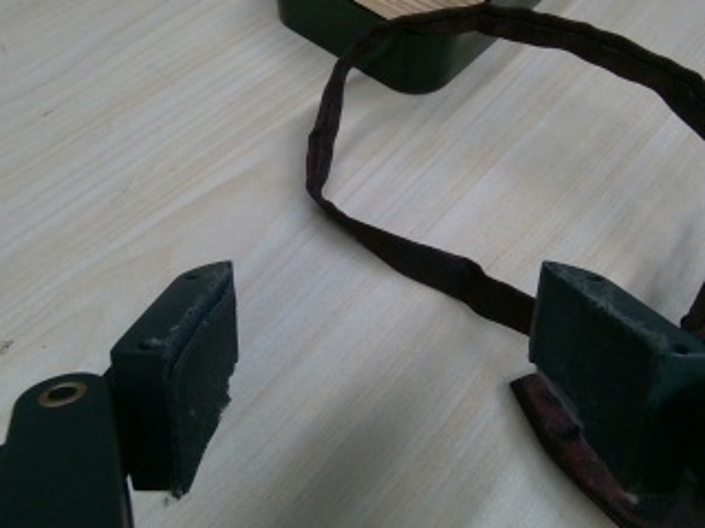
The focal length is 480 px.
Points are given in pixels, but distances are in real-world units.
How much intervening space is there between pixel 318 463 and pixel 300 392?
21mm

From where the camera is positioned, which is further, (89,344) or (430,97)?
(430,97)

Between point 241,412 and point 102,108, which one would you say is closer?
point 241,412

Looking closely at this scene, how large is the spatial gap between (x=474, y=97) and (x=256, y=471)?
170 millimetres

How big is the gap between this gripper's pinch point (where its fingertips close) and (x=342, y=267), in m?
0.06

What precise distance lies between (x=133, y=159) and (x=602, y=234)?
7.18 inches

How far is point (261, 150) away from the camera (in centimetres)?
19.2

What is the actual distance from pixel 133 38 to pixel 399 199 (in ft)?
0.50

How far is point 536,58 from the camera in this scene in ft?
0.72

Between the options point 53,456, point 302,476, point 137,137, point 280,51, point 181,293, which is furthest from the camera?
point 280,51

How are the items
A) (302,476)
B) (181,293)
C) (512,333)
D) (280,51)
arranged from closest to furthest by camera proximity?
(181,293), (302,476), (512,333), (280,51)

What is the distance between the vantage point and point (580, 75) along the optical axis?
216mm

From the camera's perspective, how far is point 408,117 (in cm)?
20.2

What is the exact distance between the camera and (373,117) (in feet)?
0.66

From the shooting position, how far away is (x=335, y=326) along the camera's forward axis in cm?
15.8

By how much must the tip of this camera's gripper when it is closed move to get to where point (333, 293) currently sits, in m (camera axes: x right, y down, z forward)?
(-0.014, 0.003, 0.050)

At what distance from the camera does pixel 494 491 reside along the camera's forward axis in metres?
0.14

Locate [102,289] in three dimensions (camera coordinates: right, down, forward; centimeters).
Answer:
(-8.6, 0.9, 16.2)

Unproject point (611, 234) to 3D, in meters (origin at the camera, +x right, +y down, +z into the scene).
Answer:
(0.095, -0.011, 0.177)

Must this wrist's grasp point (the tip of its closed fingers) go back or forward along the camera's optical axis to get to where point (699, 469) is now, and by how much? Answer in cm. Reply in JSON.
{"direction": "back", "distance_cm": 4.5}

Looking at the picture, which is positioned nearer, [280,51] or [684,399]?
[684,399]

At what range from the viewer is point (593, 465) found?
0.443 ft

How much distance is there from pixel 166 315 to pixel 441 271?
10.5 cm

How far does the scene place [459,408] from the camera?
0.15 meters

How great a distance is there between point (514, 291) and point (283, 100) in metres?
0.12

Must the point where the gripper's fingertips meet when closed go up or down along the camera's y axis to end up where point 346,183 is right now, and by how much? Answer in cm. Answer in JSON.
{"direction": "up", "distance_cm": 3.9}

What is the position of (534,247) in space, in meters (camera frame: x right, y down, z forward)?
(0.066, -0.006, 0.174)
